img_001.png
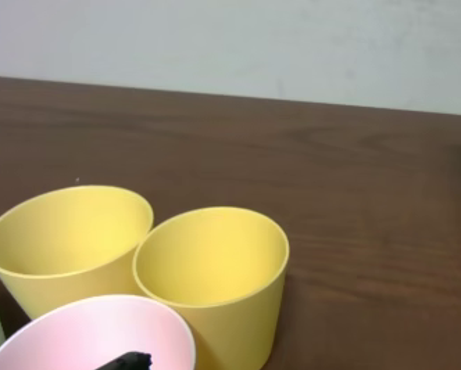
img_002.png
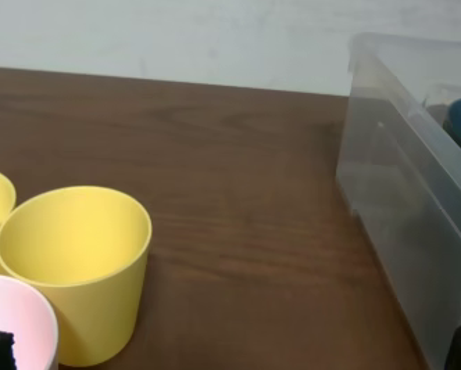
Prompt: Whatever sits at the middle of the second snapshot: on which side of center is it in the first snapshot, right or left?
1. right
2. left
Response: 1. right

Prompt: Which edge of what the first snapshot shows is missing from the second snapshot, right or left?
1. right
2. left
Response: 2. left

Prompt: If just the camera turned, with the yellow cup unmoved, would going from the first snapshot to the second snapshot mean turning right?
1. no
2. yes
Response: 2. yes

